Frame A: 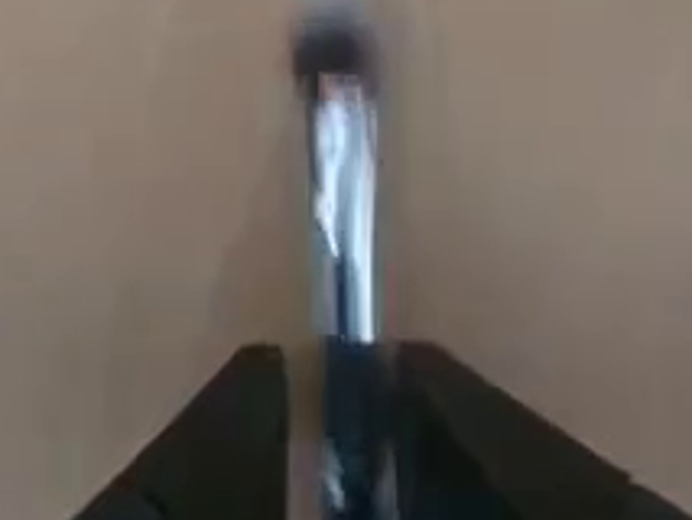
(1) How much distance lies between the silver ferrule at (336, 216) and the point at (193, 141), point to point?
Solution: 0.6 inches
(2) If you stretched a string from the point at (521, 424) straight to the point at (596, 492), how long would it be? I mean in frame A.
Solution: 0.5 inches
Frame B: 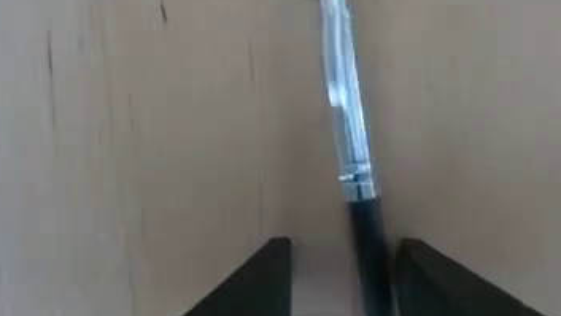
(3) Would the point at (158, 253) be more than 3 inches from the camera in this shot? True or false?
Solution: true
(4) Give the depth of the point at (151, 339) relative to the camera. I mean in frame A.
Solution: 3.9 inches
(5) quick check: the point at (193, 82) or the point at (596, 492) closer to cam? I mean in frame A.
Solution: the point at (596, 492)
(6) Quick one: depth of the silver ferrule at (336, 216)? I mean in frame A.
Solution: 3.9 inches
